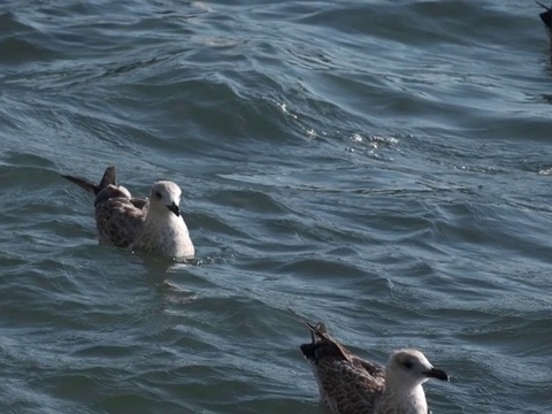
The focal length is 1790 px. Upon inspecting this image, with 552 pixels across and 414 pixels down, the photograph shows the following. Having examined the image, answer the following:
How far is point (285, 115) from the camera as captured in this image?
19193 millimetres

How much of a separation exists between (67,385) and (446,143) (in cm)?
780

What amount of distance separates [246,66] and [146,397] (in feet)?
30.6

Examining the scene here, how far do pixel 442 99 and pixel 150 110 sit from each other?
136 inches

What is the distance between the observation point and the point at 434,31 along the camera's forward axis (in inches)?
933

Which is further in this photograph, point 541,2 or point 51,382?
point 541,2

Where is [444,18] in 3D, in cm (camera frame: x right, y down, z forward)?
(227, -253, 2413)

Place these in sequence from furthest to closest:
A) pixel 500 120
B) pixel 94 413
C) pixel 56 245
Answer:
pixel 500 120
pixel 56 245
pixel 94 413

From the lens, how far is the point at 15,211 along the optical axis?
621 inches

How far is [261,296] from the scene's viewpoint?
14.0 metres

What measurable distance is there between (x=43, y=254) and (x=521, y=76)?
9.15 meters

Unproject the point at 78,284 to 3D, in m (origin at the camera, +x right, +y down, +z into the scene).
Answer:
(-1.56, 0.61, 14.11)

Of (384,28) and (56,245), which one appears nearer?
(56,245)

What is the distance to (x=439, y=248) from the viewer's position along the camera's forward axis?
51.2 ft

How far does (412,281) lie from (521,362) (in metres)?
1.78

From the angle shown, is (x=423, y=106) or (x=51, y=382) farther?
(x=423, y=106)

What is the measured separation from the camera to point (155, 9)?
23.8 meters

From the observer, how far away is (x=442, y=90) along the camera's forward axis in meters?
20.9

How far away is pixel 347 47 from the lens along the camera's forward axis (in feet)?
74.4

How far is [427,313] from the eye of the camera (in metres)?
13.8

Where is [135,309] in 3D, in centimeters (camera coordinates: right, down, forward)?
(-108, 79, 1365)

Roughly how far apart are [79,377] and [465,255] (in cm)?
454

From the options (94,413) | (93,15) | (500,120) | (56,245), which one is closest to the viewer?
(94,413)
